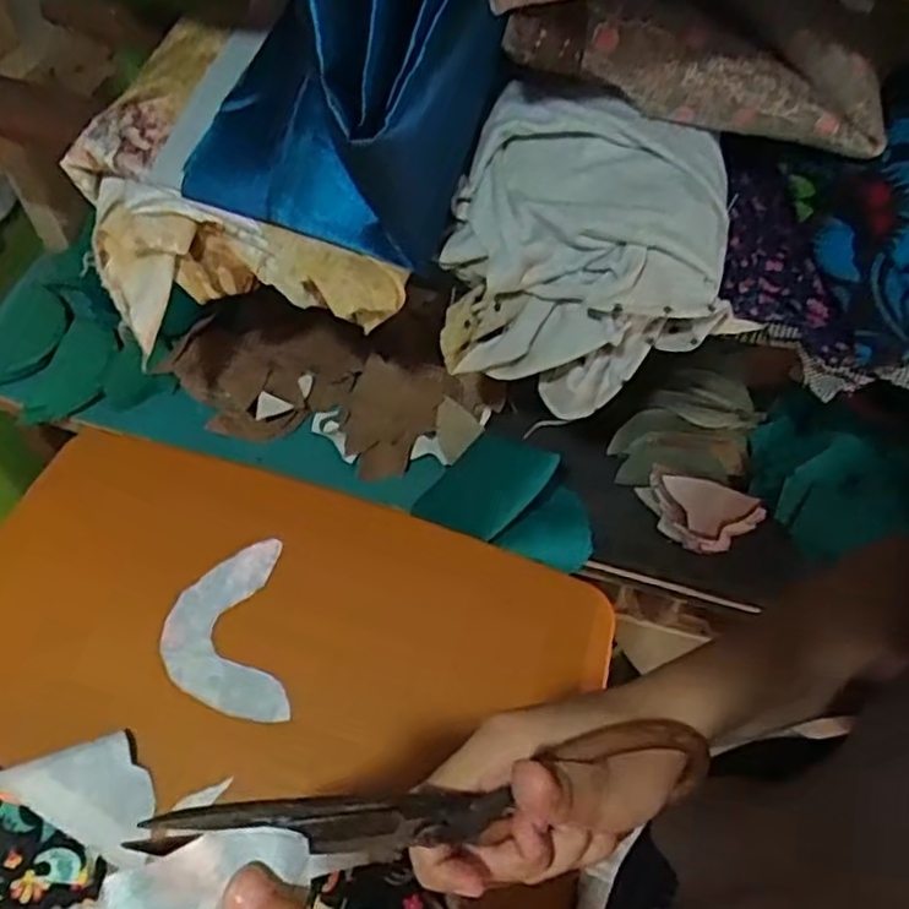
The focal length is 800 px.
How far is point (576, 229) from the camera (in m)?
0.496
